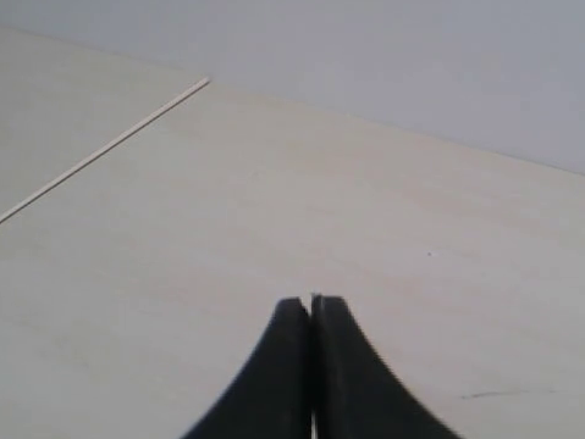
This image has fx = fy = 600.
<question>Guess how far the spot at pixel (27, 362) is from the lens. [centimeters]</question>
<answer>about 36.0 cm</answer>
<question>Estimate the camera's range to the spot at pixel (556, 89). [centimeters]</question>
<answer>about 58.3 cm</answer>
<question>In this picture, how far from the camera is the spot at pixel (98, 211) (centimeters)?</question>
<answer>about 48.9 cm</answer>
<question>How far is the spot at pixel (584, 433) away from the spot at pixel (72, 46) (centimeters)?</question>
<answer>about 71.1 cm</answer>
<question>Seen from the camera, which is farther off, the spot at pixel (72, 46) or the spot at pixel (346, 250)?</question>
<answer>the spot at pixel (72, 46)</answer>
